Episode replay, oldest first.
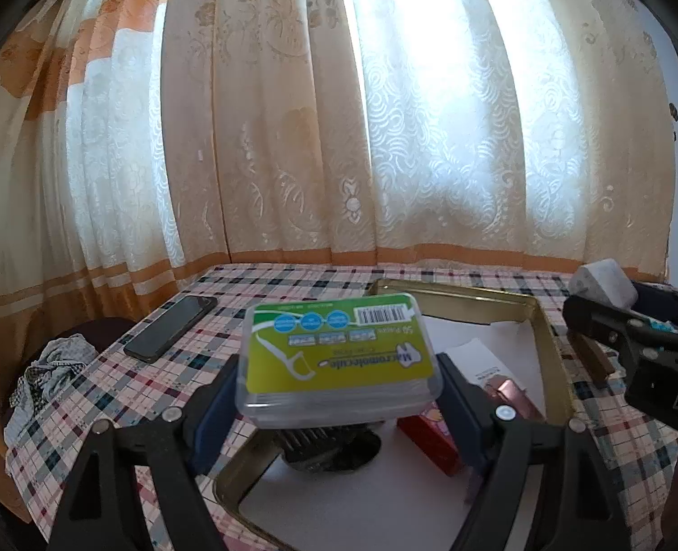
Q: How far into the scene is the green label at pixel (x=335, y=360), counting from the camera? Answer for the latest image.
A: 98 mm.
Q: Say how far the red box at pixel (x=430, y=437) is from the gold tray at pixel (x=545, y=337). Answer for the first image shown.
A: 159 mm.
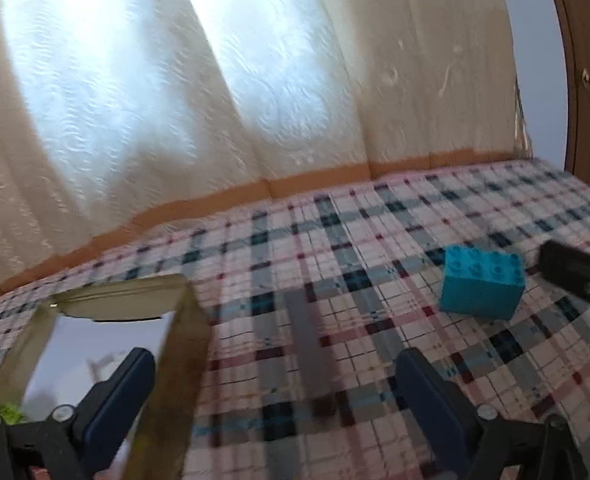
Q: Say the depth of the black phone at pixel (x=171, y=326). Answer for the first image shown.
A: 332 mm.
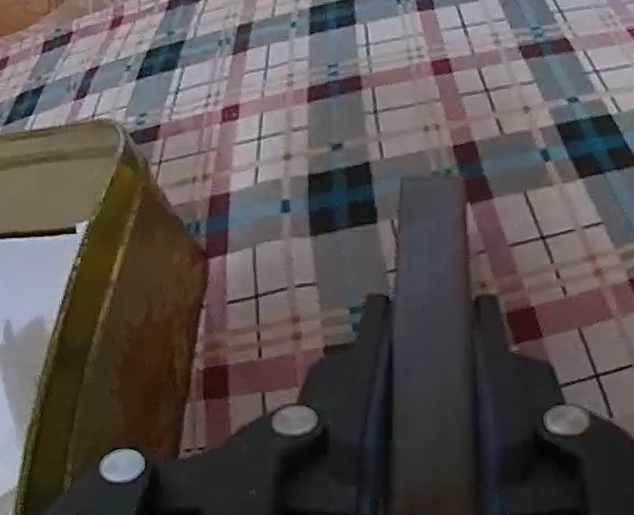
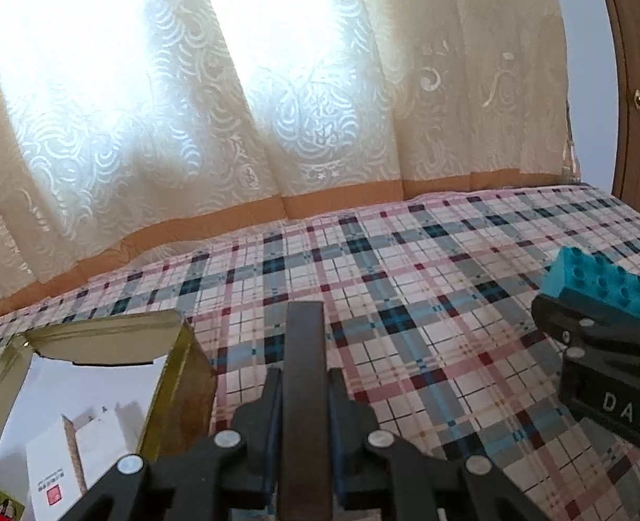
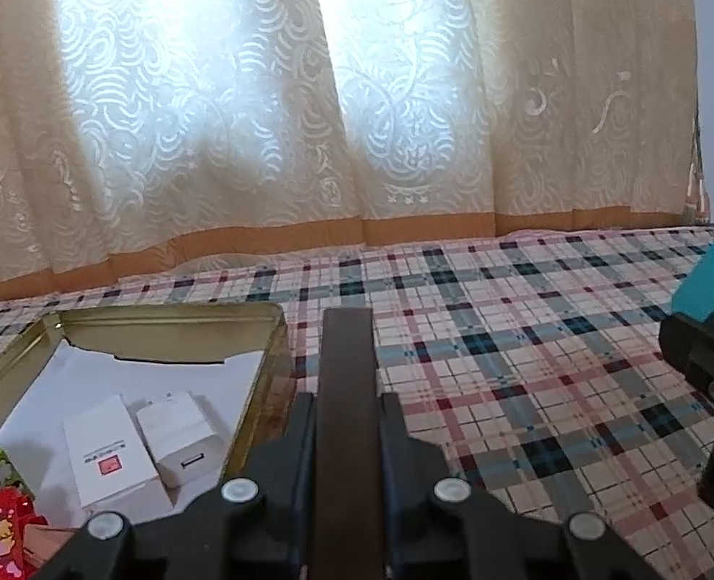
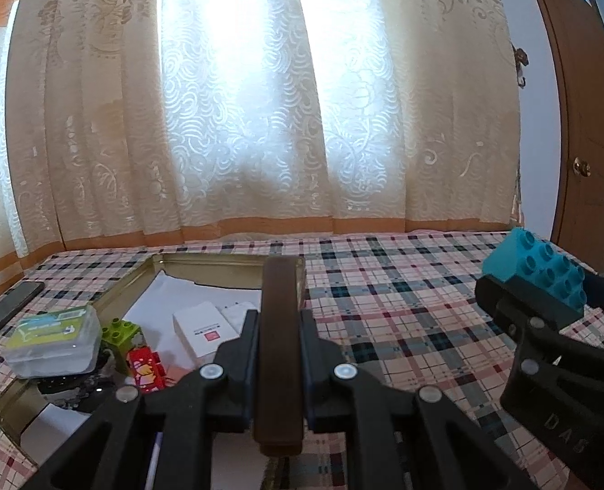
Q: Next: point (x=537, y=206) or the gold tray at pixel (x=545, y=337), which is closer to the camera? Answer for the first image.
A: The gold tray at pixel (x=545, y=337).
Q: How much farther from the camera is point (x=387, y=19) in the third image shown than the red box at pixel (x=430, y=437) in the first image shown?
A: 76 mm.
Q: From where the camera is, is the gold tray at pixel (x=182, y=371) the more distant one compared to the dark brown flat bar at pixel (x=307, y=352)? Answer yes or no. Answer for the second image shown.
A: No.
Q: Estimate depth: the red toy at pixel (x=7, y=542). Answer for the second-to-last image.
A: 116 mm.
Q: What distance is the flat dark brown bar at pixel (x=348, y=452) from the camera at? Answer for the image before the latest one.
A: 96 mm.
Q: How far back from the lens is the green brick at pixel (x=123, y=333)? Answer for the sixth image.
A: 186 mm.
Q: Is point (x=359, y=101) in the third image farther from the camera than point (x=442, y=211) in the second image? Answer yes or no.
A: No.
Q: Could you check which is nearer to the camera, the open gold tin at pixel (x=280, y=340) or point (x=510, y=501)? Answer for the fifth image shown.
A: Point (x=510, y=501).
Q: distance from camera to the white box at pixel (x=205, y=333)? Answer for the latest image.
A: 215 mm.
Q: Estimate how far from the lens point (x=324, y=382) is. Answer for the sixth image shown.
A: 72 mm.
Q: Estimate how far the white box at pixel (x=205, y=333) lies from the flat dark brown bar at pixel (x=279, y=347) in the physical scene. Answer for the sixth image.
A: 144 mm.
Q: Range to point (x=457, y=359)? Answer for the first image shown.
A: 212 mm.
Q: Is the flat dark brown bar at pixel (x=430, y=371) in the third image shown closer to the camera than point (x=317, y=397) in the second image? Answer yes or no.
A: Yes.
